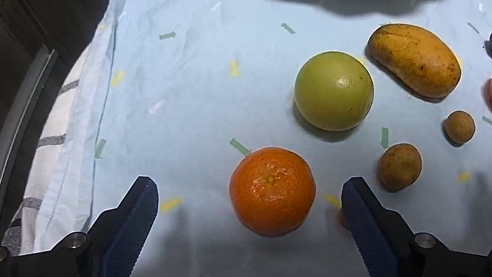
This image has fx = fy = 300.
> With respect to the yellow mango, is the green round fruit near <333, 91> on the right or the left as seen in the photo?
Left
> Pick the yellow mango as your reference: is the mandarin to the left or to the right in the frame?
Left
> Is the mandarin narrow enough to fit in the gripper, which opens to 1.2 inches? Answer yes or no.
No
